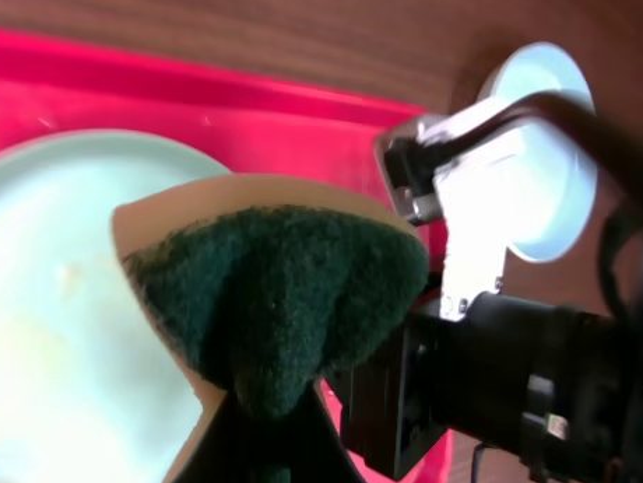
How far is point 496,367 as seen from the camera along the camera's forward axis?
0.517ft

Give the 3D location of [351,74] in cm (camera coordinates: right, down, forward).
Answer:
(1.8, -10.7, 29.5)

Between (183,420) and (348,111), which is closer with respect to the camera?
(183,420)

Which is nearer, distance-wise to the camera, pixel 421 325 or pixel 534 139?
pixel 421 325

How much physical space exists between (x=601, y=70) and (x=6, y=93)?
0.572 m

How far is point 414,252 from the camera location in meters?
0.098

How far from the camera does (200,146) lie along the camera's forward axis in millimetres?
227

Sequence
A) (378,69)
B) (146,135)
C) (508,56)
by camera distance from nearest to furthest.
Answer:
(146,135) < (378,69) < (508,56)

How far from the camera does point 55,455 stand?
188mm

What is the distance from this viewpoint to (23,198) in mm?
177

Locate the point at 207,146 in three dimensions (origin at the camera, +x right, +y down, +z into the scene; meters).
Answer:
(-0.059, -0.049, 0.230)

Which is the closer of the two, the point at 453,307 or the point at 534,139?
the point at 453,307

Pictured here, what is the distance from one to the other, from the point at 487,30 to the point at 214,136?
27.3 cm

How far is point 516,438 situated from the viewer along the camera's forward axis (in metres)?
0.155

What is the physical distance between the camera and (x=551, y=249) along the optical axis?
437 millimetres

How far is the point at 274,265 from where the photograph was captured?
0.083 m

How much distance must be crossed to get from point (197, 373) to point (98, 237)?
13.9cm

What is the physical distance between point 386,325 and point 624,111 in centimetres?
60.3

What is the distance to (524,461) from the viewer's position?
6.20 inches

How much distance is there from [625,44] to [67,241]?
0.635 metres

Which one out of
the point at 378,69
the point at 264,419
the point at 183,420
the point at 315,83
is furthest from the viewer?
the point at 378,69

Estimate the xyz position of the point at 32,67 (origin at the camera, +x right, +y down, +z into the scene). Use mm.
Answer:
(-118, -71, 173)

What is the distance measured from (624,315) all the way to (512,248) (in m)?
0.266
